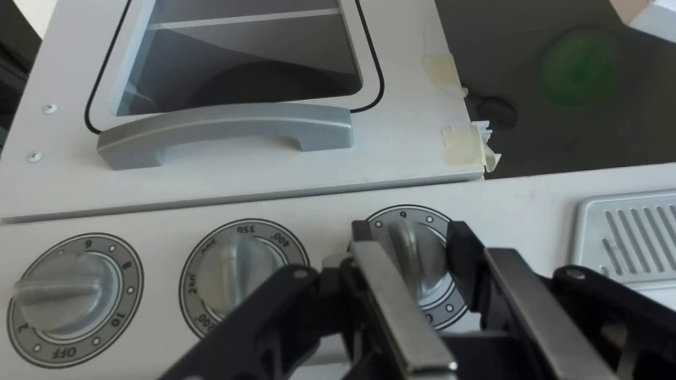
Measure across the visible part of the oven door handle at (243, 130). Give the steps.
Physical size ≈ 12.2 cm
Opposite edges: (97, 145), (350, 120)
Apparent size = √((350 − 97)² + (145 − 120)²) = 254 px
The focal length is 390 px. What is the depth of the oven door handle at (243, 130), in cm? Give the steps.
Distance from the camera = focal length × physical size / apparent size = 390 × 12.2 / 254 = 18.7 cm
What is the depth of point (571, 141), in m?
0.474
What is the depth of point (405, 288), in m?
0.106
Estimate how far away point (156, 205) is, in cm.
19.2
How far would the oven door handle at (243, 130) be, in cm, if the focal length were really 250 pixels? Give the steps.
Distance from the camera = focal length × physical size / apparent size = 250 × 12.2 / 254 = 12.0 cm
